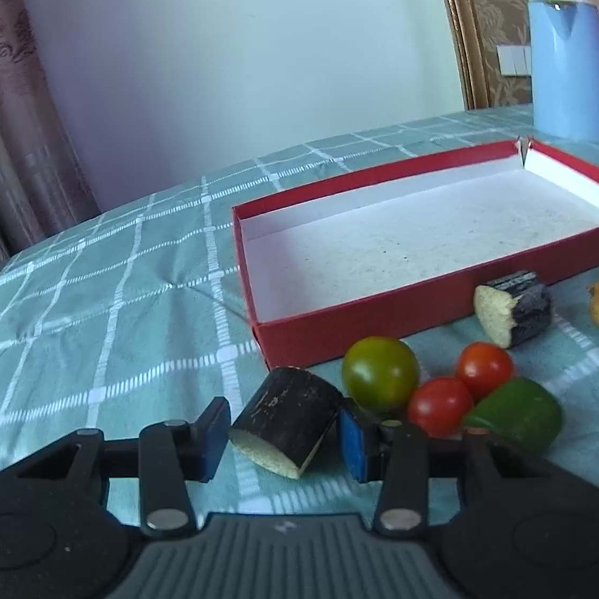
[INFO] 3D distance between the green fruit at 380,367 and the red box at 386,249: 14.4cm
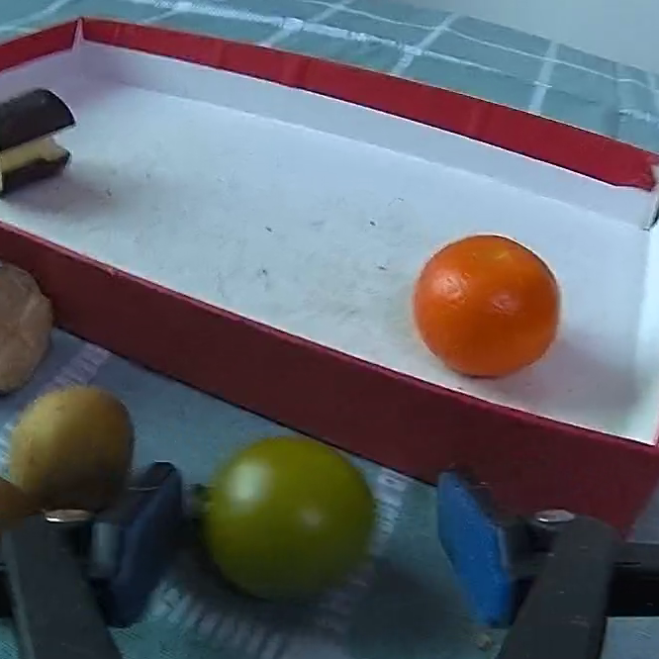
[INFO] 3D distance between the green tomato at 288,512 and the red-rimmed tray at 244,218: 16.8cm
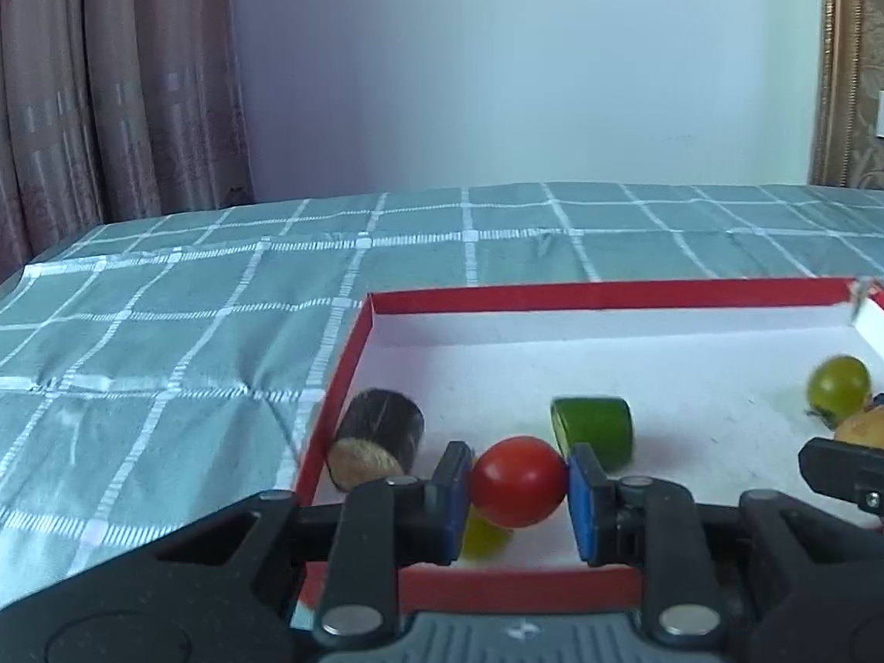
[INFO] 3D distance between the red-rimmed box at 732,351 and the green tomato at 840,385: 7.9cm
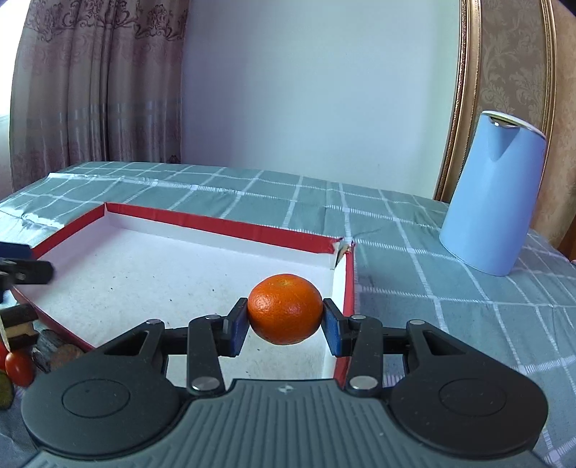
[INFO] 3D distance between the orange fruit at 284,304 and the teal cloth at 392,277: 20.7cm
